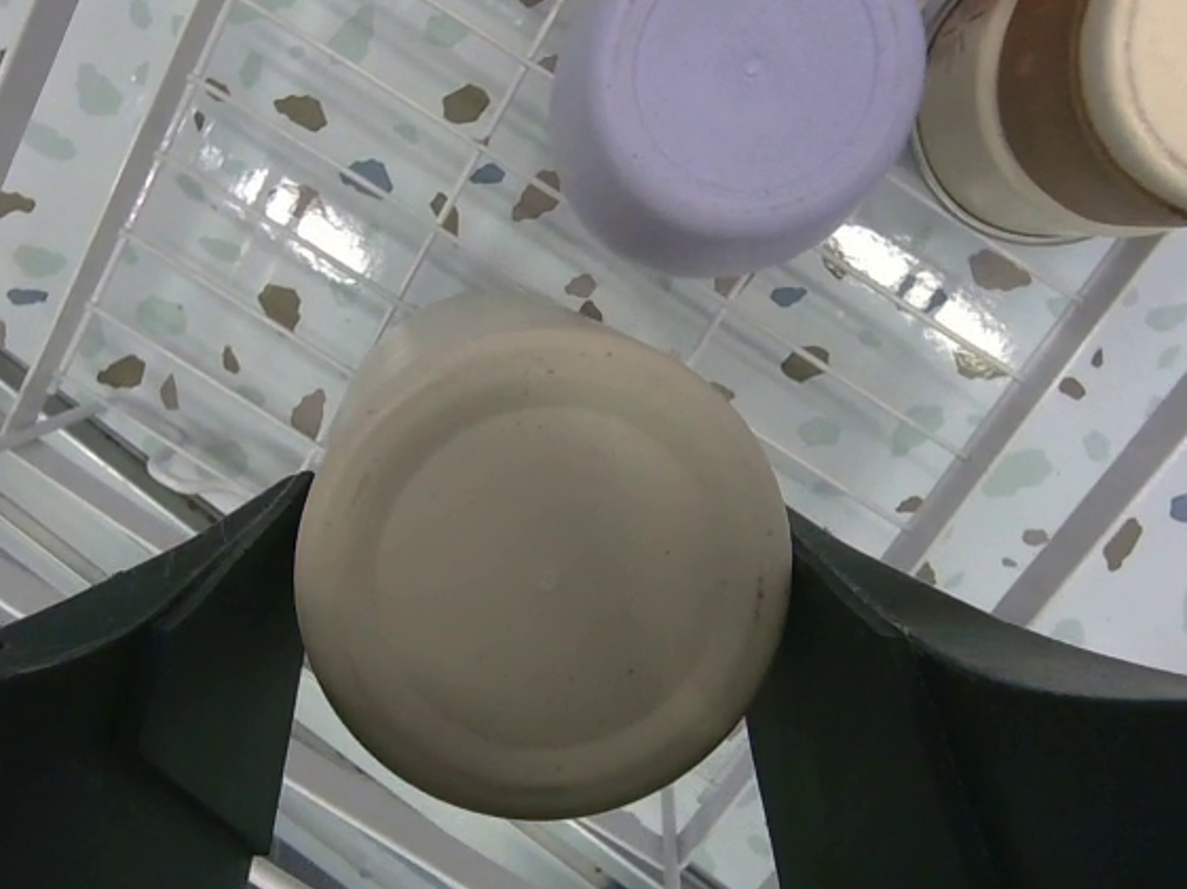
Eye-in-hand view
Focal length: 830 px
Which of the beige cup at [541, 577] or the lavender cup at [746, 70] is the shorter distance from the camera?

The beige cup

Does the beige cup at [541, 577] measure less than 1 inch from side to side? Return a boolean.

False

